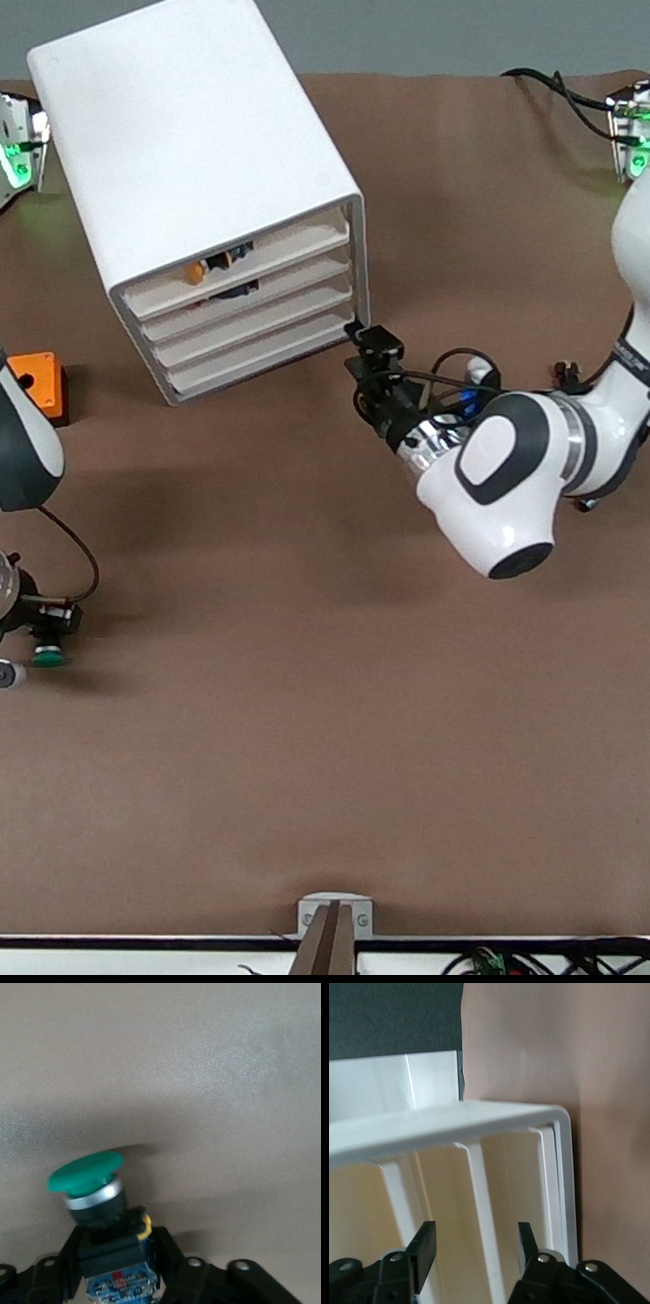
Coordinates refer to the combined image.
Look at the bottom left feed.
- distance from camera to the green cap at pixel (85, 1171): 4.8 inches
